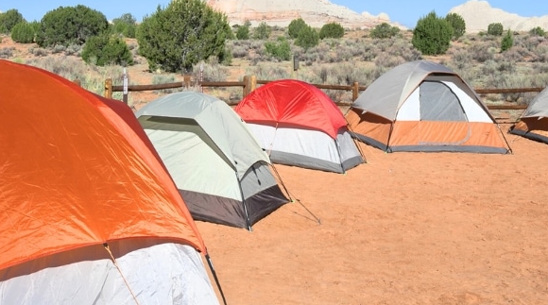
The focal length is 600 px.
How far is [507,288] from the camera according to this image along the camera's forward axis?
19.4ft

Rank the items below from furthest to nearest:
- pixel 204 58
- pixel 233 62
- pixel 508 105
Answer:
pixel 233 62 > pixel 204 58 > pixel 508 105

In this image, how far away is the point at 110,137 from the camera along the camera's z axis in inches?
171

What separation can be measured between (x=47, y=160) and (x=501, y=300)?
4.14m

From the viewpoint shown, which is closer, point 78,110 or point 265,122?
point 78,110

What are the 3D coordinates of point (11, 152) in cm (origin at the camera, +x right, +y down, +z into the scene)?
(-174, 0, 385)

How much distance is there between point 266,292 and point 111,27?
43.4 metres

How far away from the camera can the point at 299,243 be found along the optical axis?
6975 mm

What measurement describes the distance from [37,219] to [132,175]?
0.77 metres

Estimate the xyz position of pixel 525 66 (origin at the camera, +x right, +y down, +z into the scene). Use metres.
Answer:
(11.31, -3.93, 27.47)

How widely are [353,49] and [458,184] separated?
87.8ft

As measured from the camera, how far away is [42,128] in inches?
160

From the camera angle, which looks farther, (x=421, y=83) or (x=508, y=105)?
(x=508, y=105)

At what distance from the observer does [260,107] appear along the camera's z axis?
1106 cm

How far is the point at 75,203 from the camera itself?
3.88 metres

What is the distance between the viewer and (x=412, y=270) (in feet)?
20.6

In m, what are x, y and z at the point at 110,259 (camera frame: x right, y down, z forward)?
(-1.11, 0.71, 4.02)

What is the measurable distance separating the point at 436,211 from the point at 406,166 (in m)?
2.77

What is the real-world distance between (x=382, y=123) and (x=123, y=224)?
936 centimetres

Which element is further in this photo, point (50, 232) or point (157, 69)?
point (157, 69)

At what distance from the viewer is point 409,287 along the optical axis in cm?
585

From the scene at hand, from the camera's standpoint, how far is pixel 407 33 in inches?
2218

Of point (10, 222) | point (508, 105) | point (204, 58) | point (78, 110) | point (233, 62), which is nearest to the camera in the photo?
point (10, 222)
